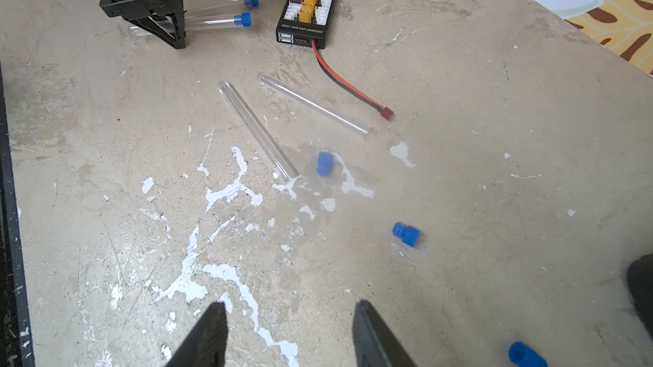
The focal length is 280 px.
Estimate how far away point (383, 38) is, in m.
0.382
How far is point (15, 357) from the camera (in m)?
0.237
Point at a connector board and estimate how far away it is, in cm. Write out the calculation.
Location: (302, 28)
Endpoints: (286, 1), (331, 12)
Size in pixels = sqrt((331 - 286)**2 + (12 - 1)**2) = 46 px
Real size ~ 6.5 cm
Depth = focal length * real size / size in pixels = 280 * 6.5 / 46 = 39.6 cm
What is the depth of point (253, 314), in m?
0.240
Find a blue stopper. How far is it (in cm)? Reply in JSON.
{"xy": [524, 355], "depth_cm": 21.0}
